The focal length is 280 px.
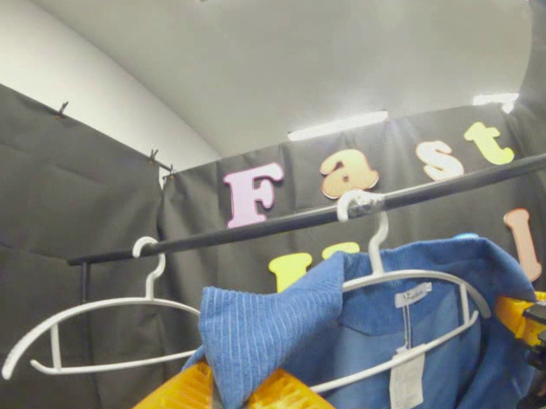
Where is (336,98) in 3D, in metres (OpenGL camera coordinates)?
(0.641, 1.123, -2.420)

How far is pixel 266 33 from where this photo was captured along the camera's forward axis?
171.3cm

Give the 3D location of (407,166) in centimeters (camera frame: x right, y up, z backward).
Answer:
(59.7, 18.6, -111.2)

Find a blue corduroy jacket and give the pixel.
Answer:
(429, 364)

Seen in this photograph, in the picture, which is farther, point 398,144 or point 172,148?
point 172,148

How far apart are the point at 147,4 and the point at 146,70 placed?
698 mm

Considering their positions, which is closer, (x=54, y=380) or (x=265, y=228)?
(x=265, y=228)

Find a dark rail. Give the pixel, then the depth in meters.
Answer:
(327, 214), 0.293 meters

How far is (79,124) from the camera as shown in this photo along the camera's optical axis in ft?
3.409

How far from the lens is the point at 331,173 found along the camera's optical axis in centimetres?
121.0

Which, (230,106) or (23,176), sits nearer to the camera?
(23,176)

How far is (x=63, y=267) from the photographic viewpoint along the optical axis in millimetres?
771

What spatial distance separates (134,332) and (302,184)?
3.397 ft

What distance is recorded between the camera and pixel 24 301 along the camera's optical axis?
1.880 ft

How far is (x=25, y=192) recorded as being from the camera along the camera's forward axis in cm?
69.7

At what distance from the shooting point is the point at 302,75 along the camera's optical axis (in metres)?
2.141

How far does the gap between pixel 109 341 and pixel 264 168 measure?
111.3cm

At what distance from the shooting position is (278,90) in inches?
90.62

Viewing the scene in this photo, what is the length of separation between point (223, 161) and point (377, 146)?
2.568 feet

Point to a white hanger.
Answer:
(413, 274)
